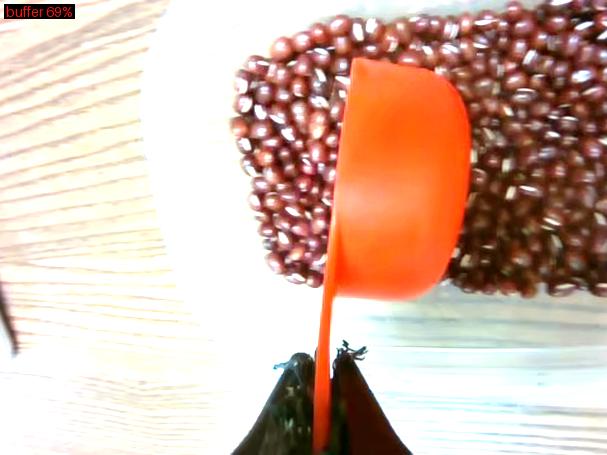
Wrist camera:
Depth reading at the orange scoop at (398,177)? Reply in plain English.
Maybe 9.7 cm.
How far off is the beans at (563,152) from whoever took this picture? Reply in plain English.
Roughly 12.7 cm.
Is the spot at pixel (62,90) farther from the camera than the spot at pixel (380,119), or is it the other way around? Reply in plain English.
I'd go with the spot at pixel (62,90).
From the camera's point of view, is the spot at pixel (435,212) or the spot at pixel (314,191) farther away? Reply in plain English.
I think the spot at pixel (314,191).
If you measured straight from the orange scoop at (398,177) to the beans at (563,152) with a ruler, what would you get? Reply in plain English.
Roughly 7.0 cm.
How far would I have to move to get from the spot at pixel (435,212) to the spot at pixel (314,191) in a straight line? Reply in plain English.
It comes to 5.0 cm.
